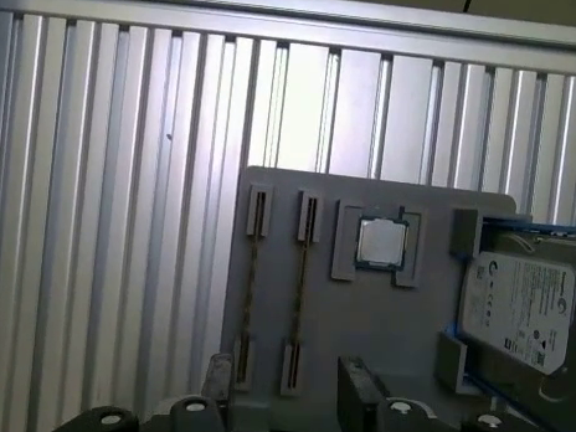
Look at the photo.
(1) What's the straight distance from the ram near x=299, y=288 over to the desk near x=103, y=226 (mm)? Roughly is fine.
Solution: 154
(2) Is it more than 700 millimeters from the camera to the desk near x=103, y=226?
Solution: no
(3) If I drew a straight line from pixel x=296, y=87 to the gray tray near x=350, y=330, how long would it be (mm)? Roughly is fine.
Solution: 185
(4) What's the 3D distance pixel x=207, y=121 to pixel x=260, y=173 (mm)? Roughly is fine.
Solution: 55
